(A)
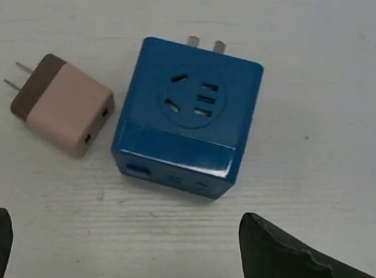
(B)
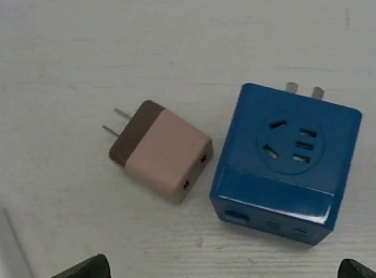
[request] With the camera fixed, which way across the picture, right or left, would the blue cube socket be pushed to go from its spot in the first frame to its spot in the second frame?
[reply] Right
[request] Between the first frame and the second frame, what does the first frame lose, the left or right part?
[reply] Left
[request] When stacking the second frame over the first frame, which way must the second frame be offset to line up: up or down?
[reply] Up
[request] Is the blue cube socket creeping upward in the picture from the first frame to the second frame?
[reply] No
